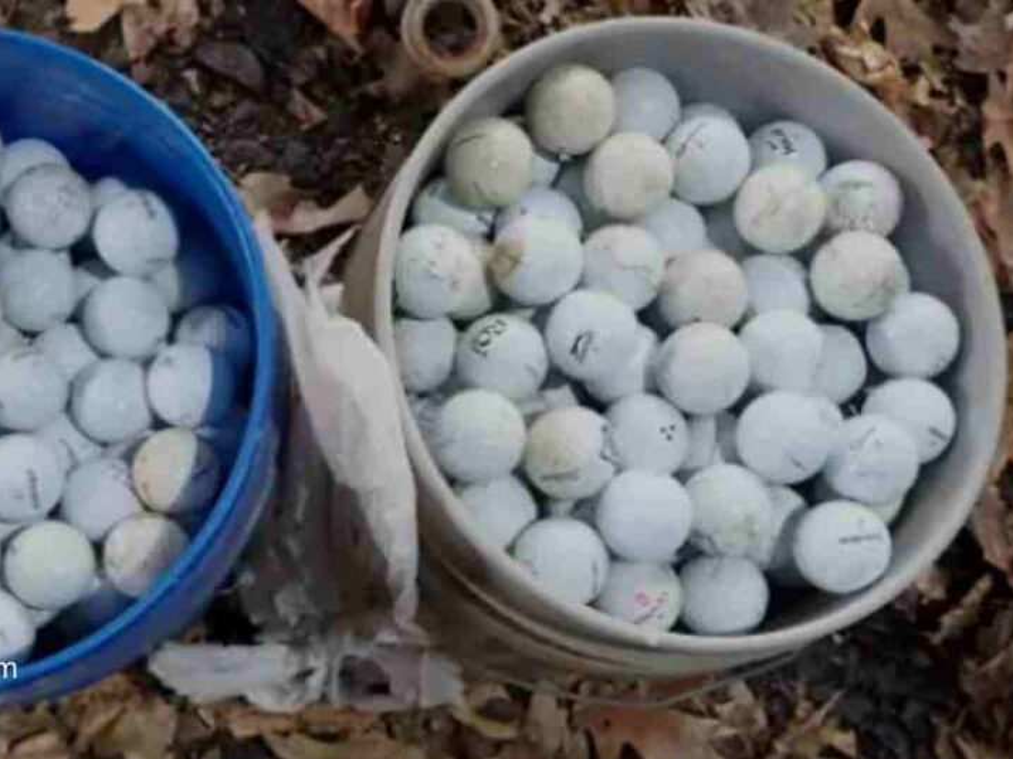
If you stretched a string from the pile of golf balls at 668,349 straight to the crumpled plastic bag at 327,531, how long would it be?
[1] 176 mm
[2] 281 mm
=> 1
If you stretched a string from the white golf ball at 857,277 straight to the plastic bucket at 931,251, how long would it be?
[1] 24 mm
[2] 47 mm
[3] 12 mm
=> 2
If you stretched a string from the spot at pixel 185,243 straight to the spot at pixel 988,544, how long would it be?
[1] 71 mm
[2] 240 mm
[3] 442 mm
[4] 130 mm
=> 3
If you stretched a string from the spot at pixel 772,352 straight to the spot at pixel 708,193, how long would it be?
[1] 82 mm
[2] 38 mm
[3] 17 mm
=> 1
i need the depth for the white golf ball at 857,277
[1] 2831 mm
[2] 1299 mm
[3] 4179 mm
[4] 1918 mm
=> 2
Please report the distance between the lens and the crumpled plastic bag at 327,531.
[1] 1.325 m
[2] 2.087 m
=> 1
